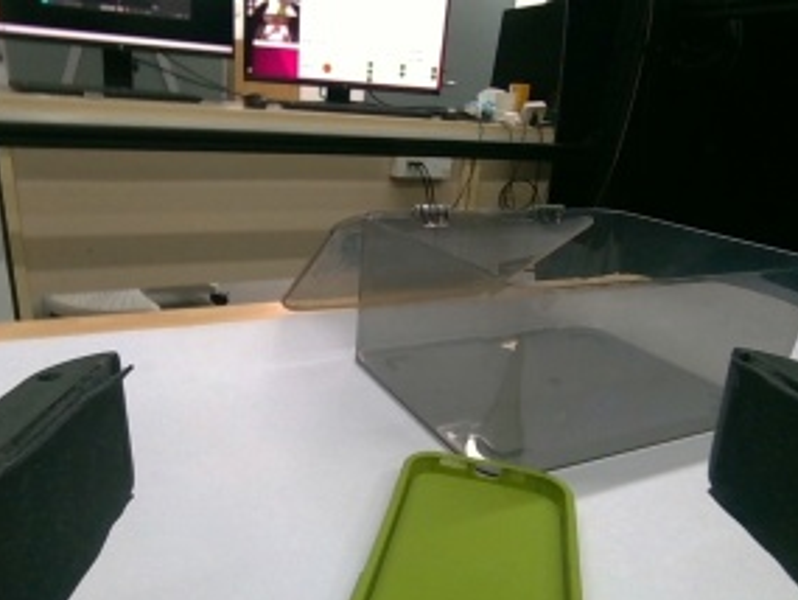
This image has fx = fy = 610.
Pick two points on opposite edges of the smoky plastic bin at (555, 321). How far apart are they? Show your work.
True size ≈ 26.1 cm
Edges: (357, 337), (796, 337)
Size in the image = 796 - 357 = 439 px
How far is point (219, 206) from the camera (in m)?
1.461
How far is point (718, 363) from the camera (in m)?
0.330
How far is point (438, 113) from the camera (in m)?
1.854
